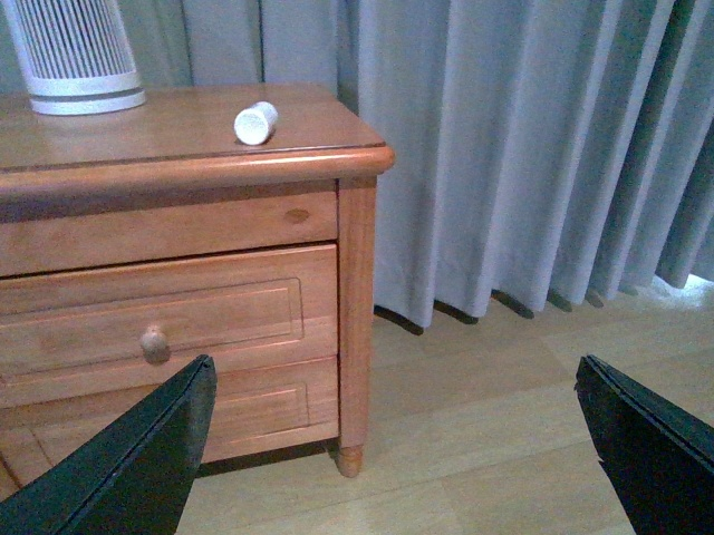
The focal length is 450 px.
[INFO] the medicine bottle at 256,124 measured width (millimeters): 32
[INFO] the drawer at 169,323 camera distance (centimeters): 44.8
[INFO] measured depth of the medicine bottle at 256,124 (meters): 0.390
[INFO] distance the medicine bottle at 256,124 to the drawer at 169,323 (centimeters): 21.7
